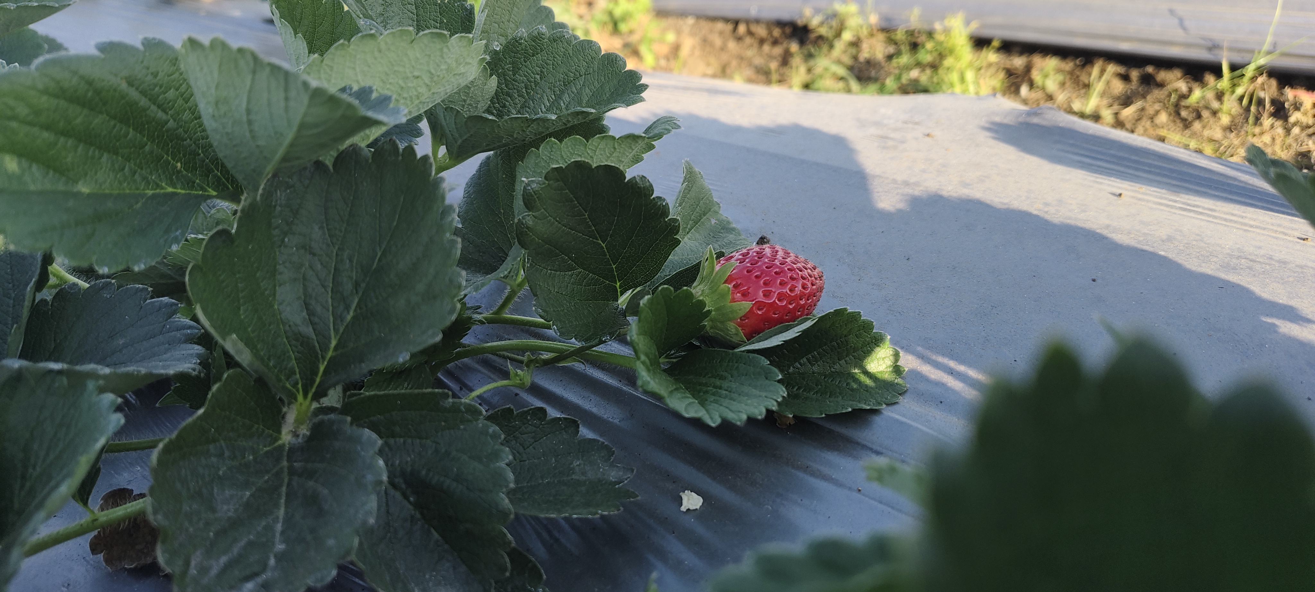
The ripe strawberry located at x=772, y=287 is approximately 3 cm in width.
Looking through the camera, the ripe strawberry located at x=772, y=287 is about 30 cm away.
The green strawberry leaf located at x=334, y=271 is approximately 7 cm in width.
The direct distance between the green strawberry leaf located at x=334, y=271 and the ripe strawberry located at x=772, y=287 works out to 14 cm.
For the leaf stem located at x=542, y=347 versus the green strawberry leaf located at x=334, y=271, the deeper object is the leaf stem.
